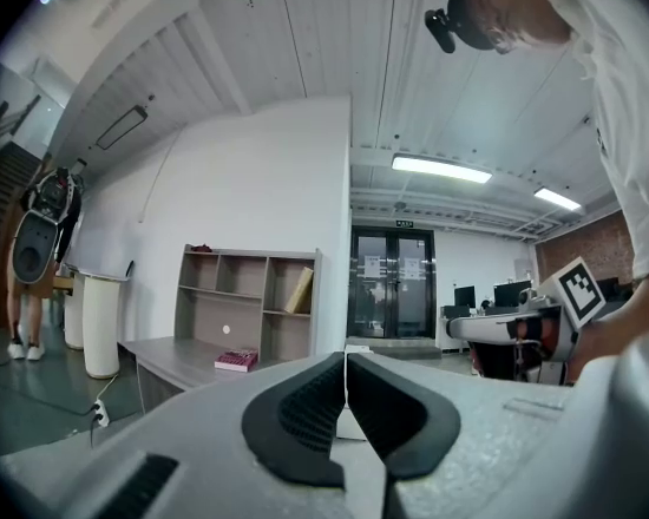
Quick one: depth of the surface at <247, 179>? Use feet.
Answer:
approx. 4.0 ft
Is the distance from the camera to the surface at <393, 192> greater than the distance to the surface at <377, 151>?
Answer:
yep
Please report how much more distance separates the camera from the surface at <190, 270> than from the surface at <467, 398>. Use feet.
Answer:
approx. 3.3 ft
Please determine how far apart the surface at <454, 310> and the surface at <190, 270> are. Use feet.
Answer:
approx. 11.9 ft
